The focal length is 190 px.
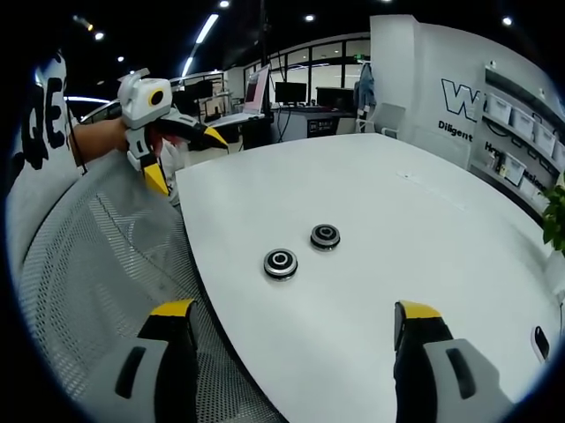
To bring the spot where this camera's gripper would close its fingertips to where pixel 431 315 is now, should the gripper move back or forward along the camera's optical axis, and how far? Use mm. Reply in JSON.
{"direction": "back", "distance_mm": 58}

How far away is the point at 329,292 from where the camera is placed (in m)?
0.212

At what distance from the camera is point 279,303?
20.1 cm

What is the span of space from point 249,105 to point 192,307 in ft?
3.168

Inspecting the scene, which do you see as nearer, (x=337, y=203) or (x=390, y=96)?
(x=337, y=203)

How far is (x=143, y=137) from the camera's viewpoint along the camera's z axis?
0.185 m

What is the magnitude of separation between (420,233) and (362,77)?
101.60 inches

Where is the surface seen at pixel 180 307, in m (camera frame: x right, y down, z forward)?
(-0.065, 0.053, 0.087)

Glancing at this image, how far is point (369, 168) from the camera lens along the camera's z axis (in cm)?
52.8

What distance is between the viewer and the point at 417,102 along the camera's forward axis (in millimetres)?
1624

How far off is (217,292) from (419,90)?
273.7 centimetres

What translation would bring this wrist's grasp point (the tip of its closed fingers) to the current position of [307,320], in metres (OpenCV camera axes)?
(0.015, 0.052, 0.057)

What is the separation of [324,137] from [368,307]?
0.806 meters

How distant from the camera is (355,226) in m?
0.310

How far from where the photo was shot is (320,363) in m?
0.141

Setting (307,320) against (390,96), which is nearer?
(307,320)

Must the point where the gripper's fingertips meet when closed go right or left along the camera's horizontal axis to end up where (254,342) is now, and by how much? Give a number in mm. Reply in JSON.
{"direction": "left", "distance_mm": 41}

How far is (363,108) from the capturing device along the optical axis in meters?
2.081

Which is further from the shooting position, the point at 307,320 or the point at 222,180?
the point at 222,180

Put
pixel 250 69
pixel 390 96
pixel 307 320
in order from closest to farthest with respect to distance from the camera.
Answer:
1. pixel 307 320
2. pixel 390 96
3. pixel 250 69

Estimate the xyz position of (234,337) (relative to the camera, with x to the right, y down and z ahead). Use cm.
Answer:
(-6.0, 13.0, 16.4)

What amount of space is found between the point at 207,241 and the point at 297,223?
15.4cm

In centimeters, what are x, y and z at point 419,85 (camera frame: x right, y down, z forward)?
(162.7, -165.9, 147.3)

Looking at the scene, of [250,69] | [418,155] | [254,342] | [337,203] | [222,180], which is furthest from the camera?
[250,69]

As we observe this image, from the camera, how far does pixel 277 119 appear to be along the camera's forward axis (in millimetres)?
2307

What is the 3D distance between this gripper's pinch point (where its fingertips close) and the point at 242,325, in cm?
9.6

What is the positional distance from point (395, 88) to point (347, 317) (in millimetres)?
2717
